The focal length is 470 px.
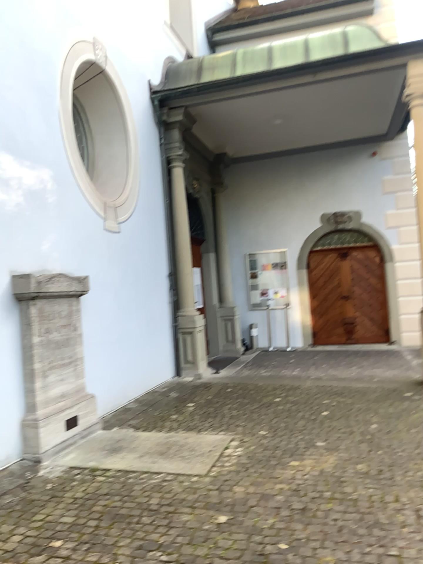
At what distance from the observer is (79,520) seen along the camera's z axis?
9.50 feet

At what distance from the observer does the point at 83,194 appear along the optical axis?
4.89 metres

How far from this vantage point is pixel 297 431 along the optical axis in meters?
4.32

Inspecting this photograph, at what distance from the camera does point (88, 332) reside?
466 cm

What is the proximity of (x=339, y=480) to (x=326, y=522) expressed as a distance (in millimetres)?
626

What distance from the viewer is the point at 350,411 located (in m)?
4.86

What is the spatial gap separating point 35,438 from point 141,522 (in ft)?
4.86

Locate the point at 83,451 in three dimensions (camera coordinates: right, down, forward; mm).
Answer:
(-1113, 1543, 4105)

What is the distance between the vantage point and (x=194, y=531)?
2.63 m

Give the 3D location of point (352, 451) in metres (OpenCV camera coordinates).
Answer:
(1.14, 1.41, 3.76)

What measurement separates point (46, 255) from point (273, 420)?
2.72m

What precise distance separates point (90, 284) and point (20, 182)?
49.8 inches

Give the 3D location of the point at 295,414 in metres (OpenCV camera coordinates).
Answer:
(0.88, 1.44, 4.88)

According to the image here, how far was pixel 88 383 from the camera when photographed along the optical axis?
4512 millimetres

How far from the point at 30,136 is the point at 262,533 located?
3704mm

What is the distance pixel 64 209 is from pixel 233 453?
2792 millimetres

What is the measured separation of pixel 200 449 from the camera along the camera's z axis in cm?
402

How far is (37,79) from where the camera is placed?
4234 millimetres
